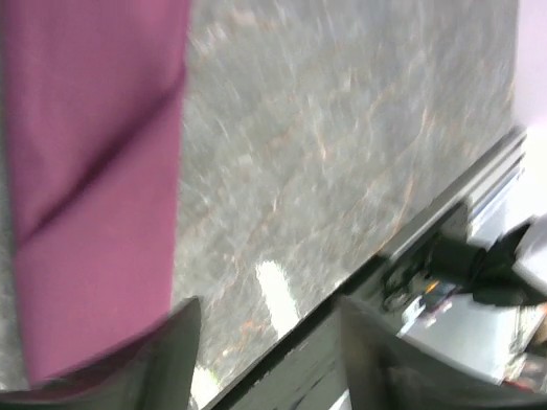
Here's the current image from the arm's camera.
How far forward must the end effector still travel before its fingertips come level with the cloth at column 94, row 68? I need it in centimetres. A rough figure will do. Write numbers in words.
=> twelve centimetres
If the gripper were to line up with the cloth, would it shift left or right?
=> left
